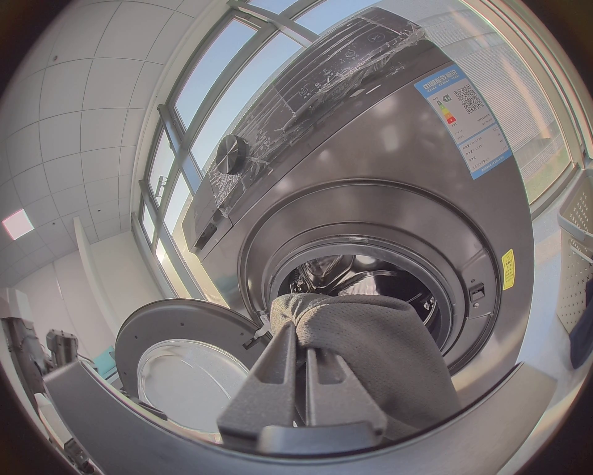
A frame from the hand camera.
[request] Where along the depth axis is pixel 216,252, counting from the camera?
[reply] 32.2 cm
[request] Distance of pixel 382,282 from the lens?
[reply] 47.9 cm
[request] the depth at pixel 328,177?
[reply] 17.1 cm
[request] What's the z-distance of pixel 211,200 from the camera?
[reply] 26.7 cm
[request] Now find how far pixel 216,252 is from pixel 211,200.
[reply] 11.5 cm
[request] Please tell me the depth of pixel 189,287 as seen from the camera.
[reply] 216.3 cm
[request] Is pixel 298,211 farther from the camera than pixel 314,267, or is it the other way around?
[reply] Pixel 314,267
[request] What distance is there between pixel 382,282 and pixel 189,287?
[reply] 267.2 cm
